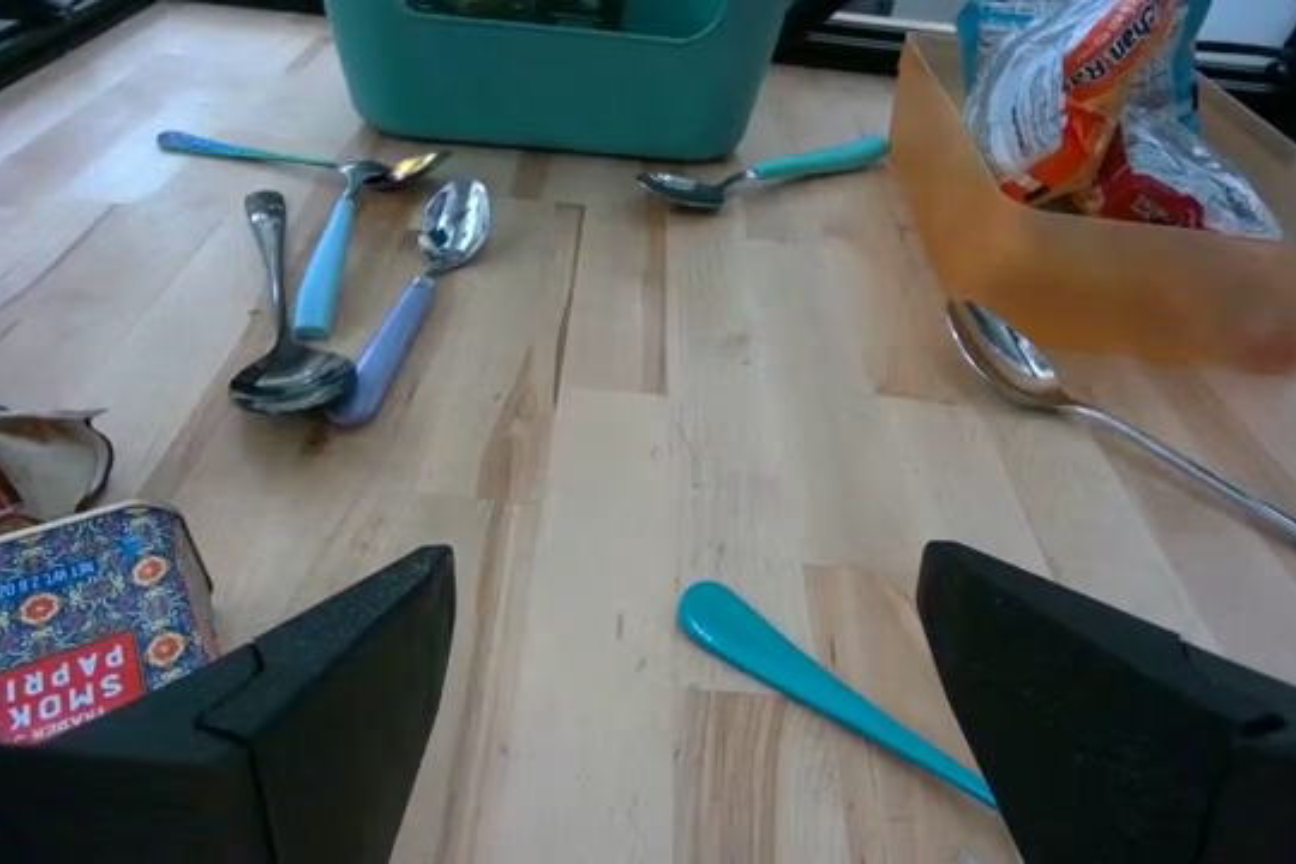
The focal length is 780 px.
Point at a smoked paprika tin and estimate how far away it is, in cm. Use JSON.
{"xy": [44, 622], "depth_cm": 17.0}
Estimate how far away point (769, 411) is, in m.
0.31
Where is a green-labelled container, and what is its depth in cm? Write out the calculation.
Position in the image: (637, 92)
Edges: (346, 80), (759, 80)
Apparent size = 759 − 346 = 413 px
Real size ≈ 23.7 cm
Distance = focal length × real size ÷ apparent size = 780 × 23.7 ÷ 413 = 44.8 cm
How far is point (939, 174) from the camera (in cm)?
41.0
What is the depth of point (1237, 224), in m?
0.35
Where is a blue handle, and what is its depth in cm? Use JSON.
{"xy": [726, 625], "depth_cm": 23.4}
